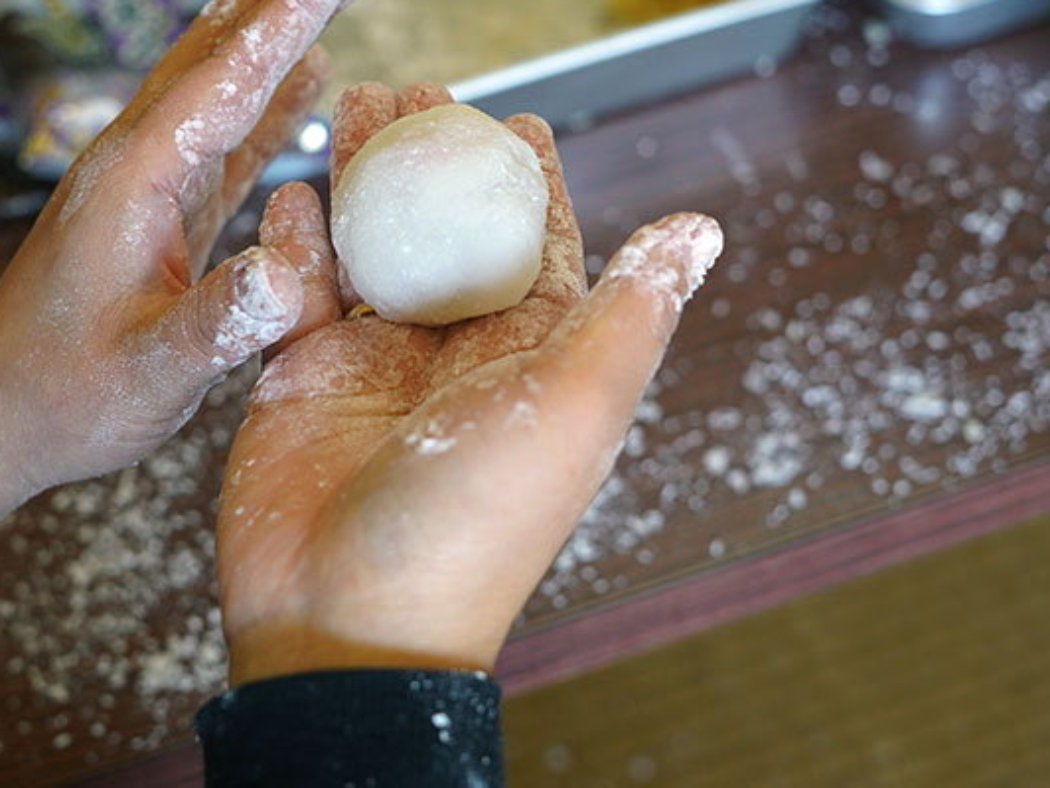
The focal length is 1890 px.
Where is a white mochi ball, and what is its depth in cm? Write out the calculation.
Pixel: (441, 218)
Endpoints: (368, 303), (512, 133)
Span in pixels = sqrt((512 - 368)^2 + (303 - 133)^2) = 223 px
Actual span: about 4.9 cm
Distance = focal length * actual span / span in pixels = 1890 * 4.9 / 223 = 41.5 cm
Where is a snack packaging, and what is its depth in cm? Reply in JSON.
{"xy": [12, 14], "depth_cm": 57.2}
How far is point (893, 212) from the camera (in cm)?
54.9
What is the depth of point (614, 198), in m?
0.557
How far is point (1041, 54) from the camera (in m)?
0.586
